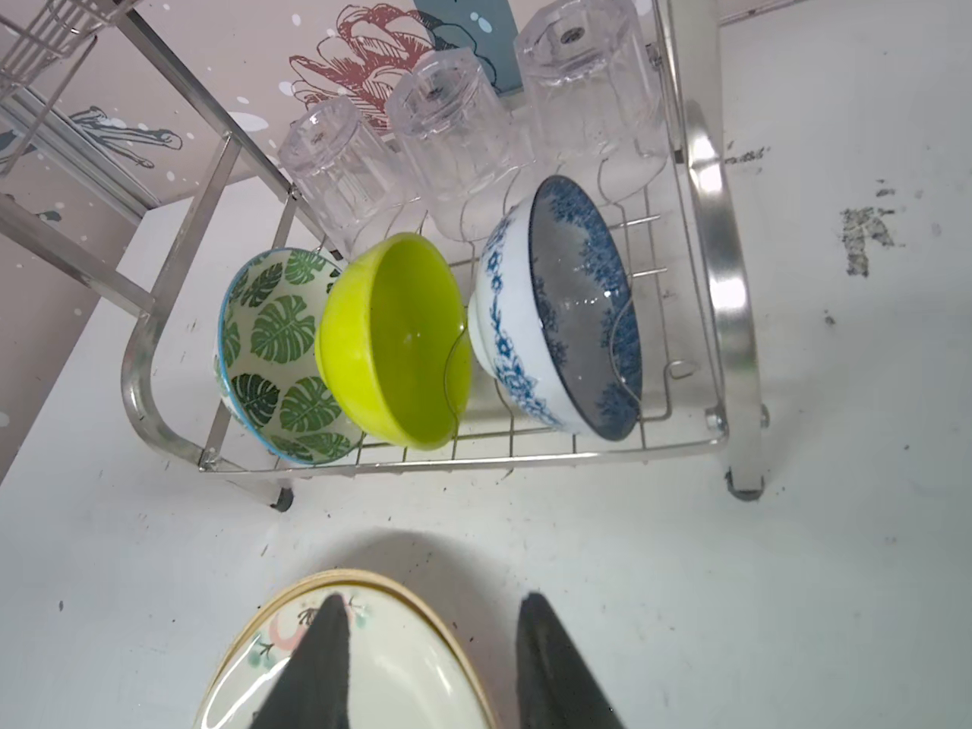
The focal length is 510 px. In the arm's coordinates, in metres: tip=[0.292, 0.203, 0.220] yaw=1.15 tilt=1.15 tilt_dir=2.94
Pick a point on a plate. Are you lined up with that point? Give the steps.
Plate: pixel (423, 727)
Going straight down, the gripper lands at: (618, 683)
Offset right in the picture ≈ -0.091 m
Offset up in the picture ≈ -0.014 m
Picture right, in the arm's axes = (cos(yaw), sin(yaw)) = (cos(1.15), sin(1.15)) = (0.408, 0.913)
Picture up, in the arm's axes = (-sin(yaw), cos(yaw)) = (-0.913, 0.408)
Move = offset right · picture right + offset up · picture up = -0.091 · (0.408, 0.913) + (-0.014) · (-0.913, 0.408) = (-0.024, -0.089) m
Goal = tip + move = (0.292, 0.203) + (-0.024, -0.089) = (0.268, 0.114) m
Distance to move = √((-0.024)² + (-0.089)²) = 0.092 m
Lined up (within 0.02 m)? 0.092 ≥ 0.02, so no
